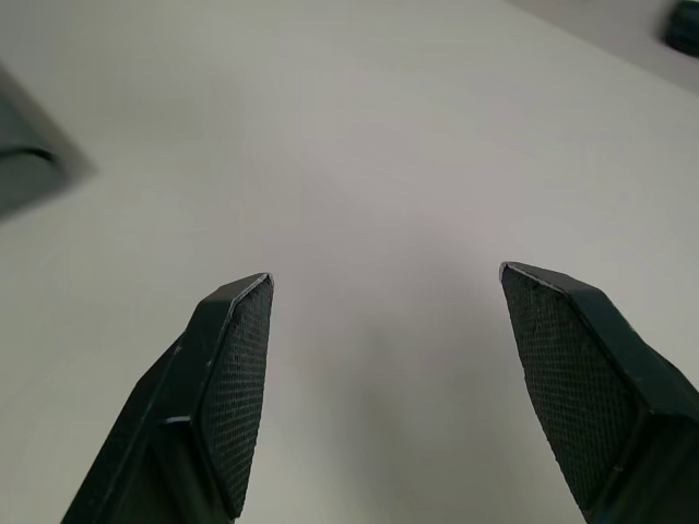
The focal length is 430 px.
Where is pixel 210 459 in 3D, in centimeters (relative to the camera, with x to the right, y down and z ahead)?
(-1.9, 2.8, 6.1)

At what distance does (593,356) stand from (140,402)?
67 mm

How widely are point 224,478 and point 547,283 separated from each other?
65 millimetres

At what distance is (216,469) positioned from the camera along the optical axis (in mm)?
63

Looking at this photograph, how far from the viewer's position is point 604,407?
6.3 cm

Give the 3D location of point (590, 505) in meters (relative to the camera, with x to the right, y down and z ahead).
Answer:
(0.038, 0.038, 0.067)

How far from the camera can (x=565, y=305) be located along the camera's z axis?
0.240 ft

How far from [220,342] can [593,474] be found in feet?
0.200

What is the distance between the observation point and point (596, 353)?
0.211 ft

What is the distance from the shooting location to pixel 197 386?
0.060 m

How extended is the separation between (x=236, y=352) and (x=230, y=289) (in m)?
0.015

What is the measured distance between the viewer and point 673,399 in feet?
0.185

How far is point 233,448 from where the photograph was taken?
0.227 ft

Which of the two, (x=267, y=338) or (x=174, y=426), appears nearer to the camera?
(x=174, y=426)

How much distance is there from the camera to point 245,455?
0.245 ft

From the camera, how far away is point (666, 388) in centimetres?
5.8

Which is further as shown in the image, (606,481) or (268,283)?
(268,283)

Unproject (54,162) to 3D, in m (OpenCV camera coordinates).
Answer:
(-0.148, -0.050, 0.218)

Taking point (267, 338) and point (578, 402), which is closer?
point (578, 402)
